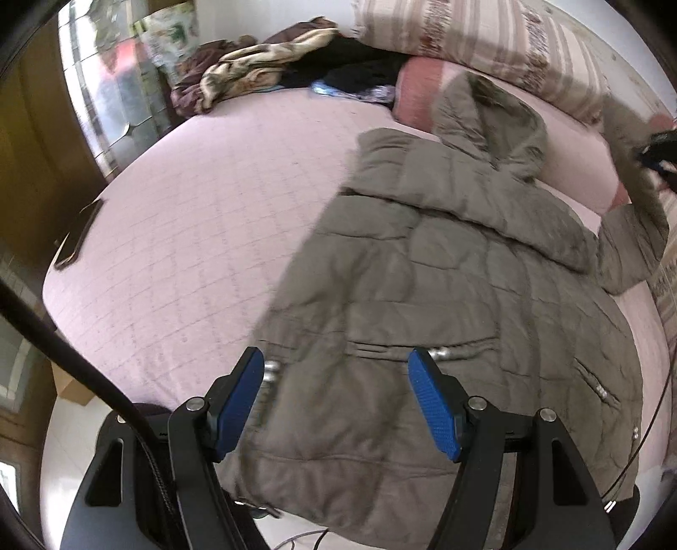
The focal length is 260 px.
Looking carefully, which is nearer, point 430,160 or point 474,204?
point 474,204

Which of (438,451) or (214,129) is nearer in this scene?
(438,451)

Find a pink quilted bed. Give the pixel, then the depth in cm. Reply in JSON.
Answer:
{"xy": [191, 237], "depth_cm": 29.2}

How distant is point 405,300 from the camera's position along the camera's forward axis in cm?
23.0

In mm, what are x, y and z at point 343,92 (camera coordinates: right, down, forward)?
(18, -516, 565)

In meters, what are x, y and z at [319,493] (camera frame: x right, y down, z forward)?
(-0.012, 0.143, 0.134)

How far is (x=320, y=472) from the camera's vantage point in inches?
5.61

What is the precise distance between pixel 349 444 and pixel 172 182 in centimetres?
46.3

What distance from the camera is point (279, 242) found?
0.965ft

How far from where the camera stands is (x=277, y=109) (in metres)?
0.52

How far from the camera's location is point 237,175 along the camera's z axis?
370 millimetres

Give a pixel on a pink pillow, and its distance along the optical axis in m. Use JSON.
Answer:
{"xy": [418, 92], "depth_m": 0.504}

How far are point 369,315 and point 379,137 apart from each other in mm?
292

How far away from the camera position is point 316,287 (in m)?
0.21

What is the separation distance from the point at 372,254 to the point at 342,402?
0.14 metres

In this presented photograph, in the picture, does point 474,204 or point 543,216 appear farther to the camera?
point 543,216

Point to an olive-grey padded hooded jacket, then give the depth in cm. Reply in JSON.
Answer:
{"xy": [445, 270], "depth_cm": 24.9}

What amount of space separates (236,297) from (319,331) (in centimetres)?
10.0

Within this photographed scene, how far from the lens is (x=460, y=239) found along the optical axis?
0.28m

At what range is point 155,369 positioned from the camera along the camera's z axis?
0.667ft
